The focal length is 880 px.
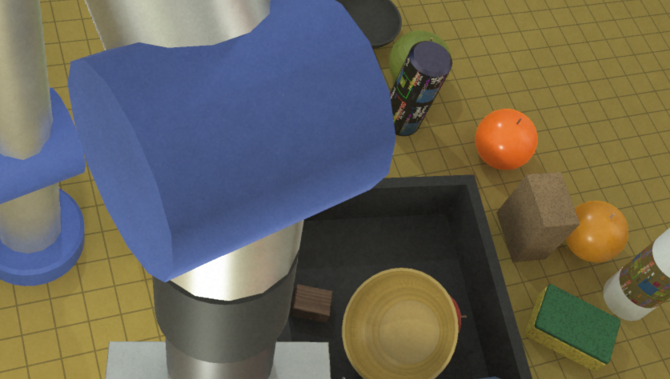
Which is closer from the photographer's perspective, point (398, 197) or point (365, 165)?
point (365, 165)

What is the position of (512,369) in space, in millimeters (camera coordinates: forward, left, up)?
(931, -187, -190)

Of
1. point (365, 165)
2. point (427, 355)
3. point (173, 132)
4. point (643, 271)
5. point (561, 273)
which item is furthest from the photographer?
point (561, 273)

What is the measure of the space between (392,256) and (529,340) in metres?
0.186

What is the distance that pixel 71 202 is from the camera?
3.094 feet

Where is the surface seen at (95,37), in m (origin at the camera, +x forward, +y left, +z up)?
(1.101, 0.299, 0.190)

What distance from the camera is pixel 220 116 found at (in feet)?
0.937

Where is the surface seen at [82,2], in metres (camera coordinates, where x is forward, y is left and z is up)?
(1.123, 0.322, 0.238)

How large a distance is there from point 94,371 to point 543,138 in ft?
2.124

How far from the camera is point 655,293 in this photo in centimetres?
100.2

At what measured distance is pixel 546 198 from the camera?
101.3cm

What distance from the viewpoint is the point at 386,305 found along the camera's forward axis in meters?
0.940

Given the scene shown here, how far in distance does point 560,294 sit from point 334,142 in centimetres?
77.7

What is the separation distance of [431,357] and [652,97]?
1.936 ft

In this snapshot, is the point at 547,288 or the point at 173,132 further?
the point at 547,288

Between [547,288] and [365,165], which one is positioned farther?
[547,288]

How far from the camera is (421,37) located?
1123 millimetres

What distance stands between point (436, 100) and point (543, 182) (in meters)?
0.215

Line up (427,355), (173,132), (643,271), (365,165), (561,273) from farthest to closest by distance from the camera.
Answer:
(561,273) > (643,271) > (427,355) > (365,165) > (173,132)

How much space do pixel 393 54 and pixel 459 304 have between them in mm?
333

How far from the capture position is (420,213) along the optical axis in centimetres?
107.0

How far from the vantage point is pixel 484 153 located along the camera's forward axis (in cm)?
110.4

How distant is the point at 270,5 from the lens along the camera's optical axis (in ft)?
1.050
